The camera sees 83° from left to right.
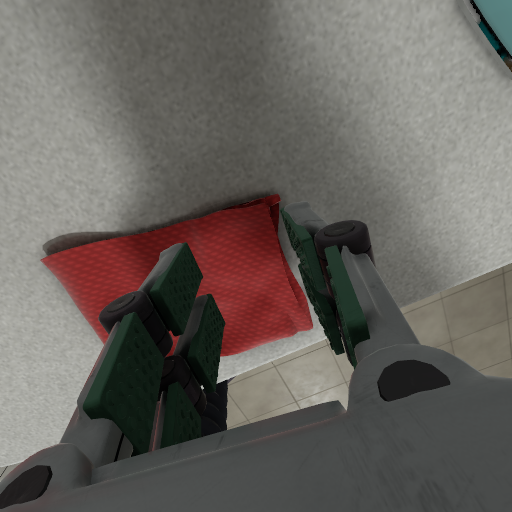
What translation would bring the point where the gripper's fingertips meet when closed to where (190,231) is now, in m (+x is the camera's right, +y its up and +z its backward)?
(-0.055, 0.035, -0.120)

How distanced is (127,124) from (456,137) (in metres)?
0.266

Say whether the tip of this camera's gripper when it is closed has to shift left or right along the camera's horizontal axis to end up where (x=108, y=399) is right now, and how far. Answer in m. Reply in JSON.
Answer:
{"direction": "left", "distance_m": 0.028}

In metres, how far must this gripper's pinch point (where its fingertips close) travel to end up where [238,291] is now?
0.154

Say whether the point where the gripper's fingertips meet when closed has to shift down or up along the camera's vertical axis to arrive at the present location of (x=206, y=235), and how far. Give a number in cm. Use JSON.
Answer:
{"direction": "up", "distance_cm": 3.1}

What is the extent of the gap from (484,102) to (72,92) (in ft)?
1.040

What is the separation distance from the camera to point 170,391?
0.309ft

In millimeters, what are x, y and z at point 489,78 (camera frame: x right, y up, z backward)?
(182, 138, -223)

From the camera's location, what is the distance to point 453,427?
28mm

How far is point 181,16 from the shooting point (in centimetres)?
19.4

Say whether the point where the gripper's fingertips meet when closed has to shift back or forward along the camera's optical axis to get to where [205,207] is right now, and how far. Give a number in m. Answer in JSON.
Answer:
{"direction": "forward", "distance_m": 0.120}

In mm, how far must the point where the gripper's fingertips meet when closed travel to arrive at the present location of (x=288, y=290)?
156

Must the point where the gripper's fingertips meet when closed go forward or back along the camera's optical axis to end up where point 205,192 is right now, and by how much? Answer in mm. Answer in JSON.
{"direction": "forward", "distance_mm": 115}

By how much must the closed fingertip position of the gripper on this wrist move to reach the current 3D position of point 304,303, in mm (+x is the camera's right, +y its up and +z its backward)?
(51, -35, -164)

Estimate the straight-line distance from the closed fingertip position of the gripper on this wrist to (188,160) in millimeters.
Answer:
147

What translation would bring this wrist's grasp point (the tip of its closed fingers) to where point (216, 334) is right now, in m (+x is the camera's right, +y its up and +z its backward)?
(-0.017, -0.024, -0.008)

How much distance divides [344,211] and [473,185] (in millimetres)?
118

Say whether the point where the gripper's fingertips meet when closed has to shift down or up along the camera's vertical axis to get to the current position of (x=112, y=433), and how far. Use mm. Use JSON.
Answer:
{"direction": "down", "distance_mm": 21}

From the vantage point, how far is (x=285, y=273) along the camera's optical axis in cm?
27.2

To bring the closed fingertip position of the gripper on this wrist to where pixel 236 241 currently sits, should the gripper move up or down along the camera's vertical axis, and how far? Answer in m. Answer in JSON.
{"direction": "up", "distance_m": 0.027}
